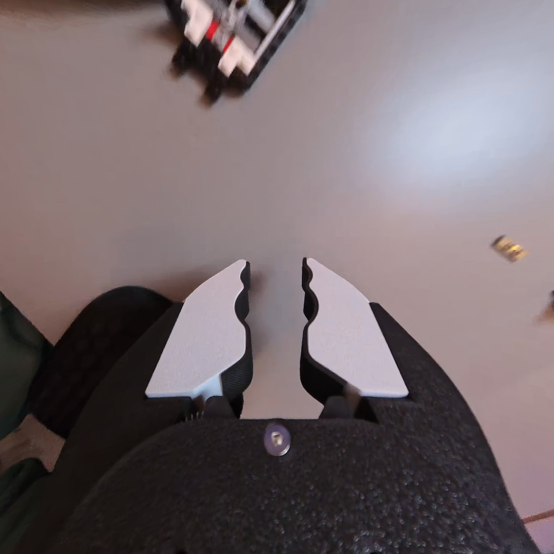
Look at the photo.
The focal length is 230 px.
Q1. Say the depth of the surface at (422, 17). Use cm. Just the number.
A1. 13.7

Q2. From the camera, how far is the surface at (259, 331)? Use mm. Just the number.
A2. 199

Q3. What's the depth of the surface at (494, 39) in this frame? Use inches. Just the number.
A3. 5.5

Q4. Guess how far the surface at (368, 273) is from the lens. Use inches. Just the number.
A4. 7.2

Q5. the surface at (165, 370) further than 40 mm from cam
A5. yes

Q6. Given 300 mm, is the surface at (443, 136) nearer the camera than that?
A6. yes

